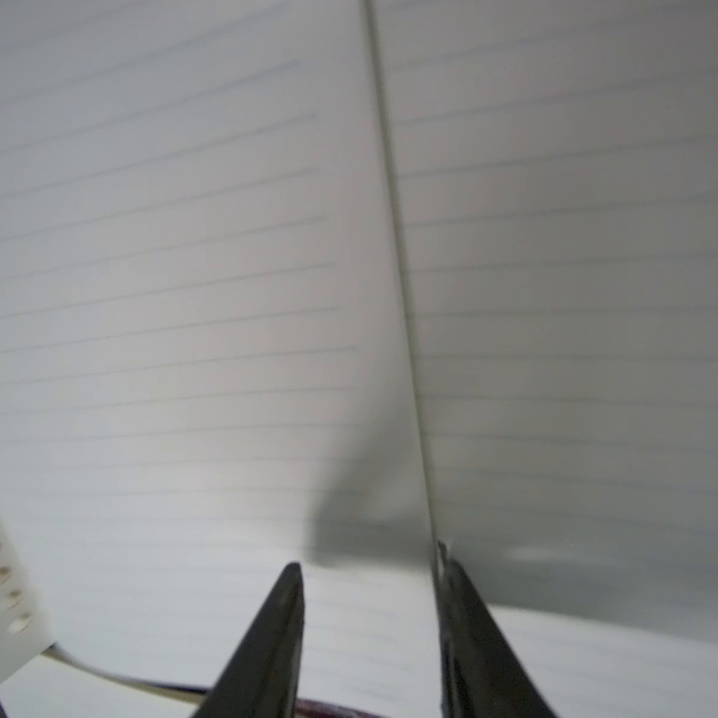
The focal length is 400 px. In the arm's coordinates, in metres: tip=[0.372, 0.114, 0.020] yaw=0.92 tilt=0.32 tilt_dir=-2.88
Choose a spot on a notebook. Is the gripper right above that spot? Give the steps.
Notebook: pixel (260, 285)
Going straight down, the gripper lands at: (377, 564)
Error right in the picture ≈ -0.025 m
Error up in the picture ≈ 0.064 m
Picture right, in the arm's axes = (cos(yaw), sin(yaw)) = (cos(0.92), sin(0.92)) = (0.606, 0.796)
Picture up, in the arm's axes = (-sin(yaw), cos(yaw)) = (-0.796, 0.606)
Move = error right · picture right + error up · picture up = -0.025 · (0.606, 0.796) + 0.064 · (-0.796, 0.606) = (-0.066, 0.019) m
New position = tip + move = (0.372, 0.114) + (-0.066, 0.019) = (0.306, 0.133) m
Length of the move = √((-0.066)² + 0.019²) = 0.069 m
Lined up (within 0.02 m)? 0.069 ≥ 0.02, so no
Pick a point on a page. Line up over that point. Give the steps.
Page: pixel (116, 166)
Going straight down, the gripper lands at: (377, 564)
Error right in the picture ≈ -0.055 m
Error up in the picture ≈ 0.087 m
Picture right, in the arm's axes = (cos(yaw), sin(yaw)) = (cos(0.92), sin(0.92)) = (0.606, 0.796)
Picture up, in the arm's axes = (-sin(yaw), cos(yaw)) = (-0.796, 0.606)
Move = error right · picture right + error up · picture up = -0.055 · (0.606, 0.796) + 0.087 · (-0.796, 0.606) = (-0.103, 0.009) m
New position = tip + move = (0.372, 0.114) + (-0.103, 0.009) = (0.269, 0.123) m
Length of the move = √((-0.103)² + 0.009²) = 0.103 m
Lined up before moving (within 0.02 m)? 0.103 ≥ 0.02, so no
